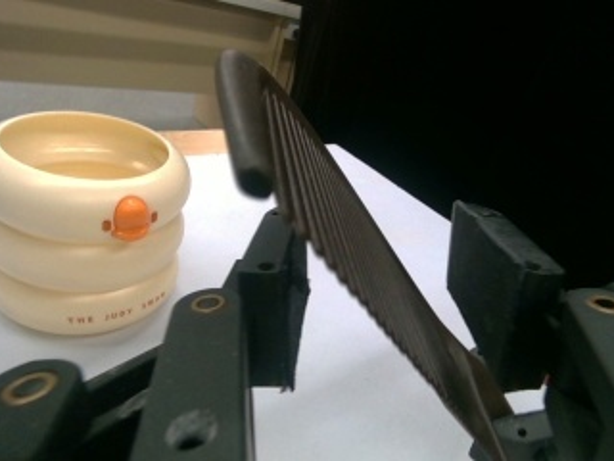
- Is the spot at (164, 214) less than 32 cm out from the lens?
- Yep.
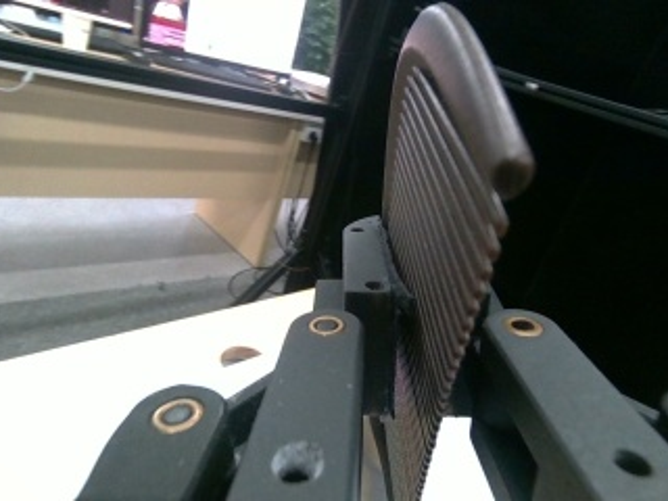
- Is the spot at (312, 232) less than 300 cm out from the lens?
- Yep.
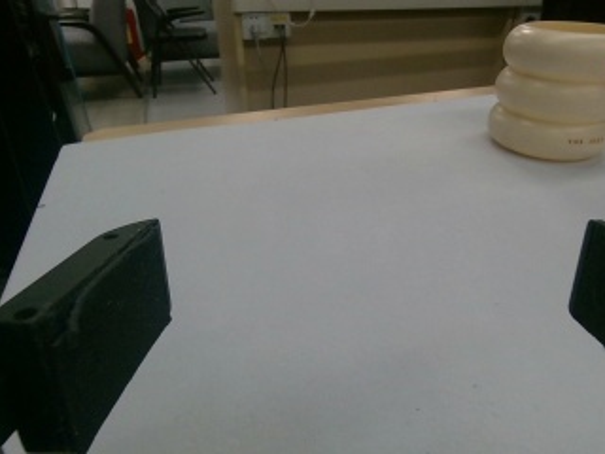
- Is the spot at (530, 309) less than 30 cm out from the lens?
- Yep.
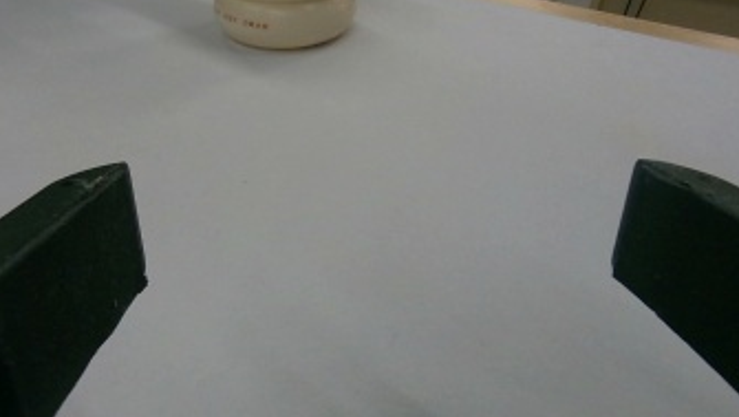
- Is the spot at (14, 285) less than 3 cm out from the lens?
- Nope.
